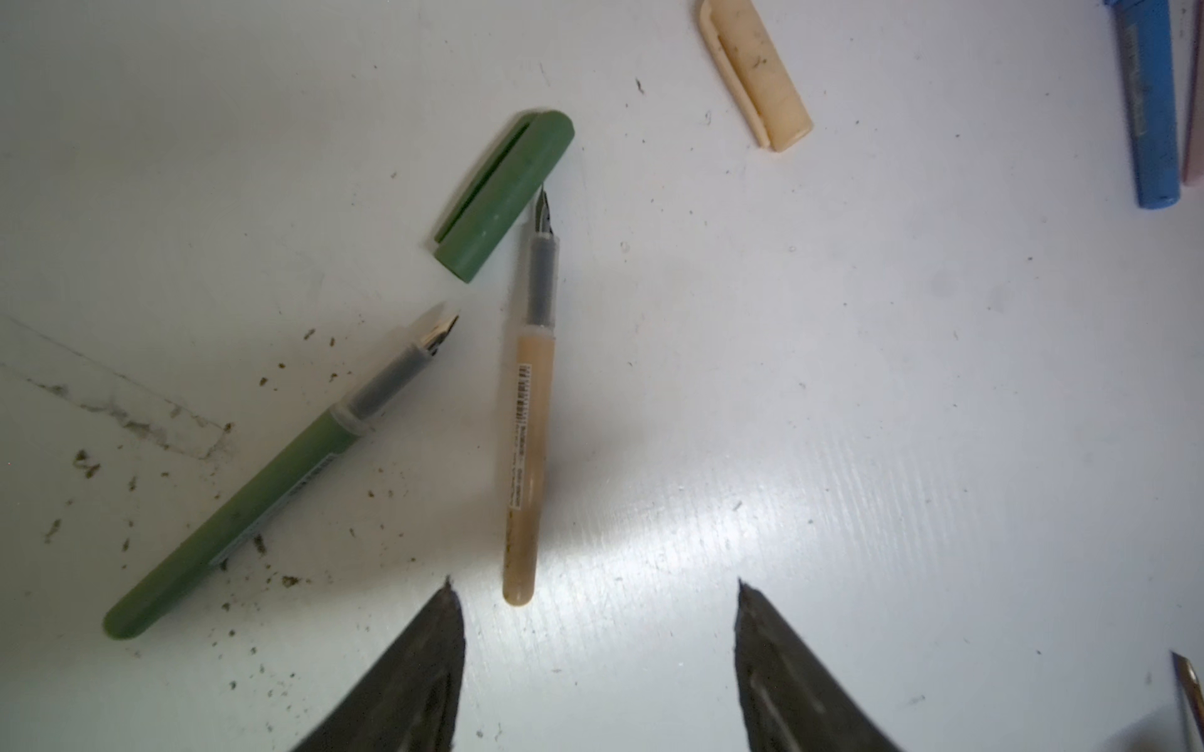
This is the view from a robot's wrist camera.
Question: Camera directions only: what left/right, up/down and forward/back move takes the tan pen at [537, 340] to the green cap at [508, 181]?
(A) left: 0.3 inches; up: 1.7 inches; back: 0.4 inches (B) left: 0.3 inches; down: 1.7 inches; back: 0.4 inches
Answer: (A)

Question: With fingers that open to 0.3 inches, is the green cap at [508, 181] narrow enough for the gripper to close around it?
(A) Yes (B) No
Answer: (B)

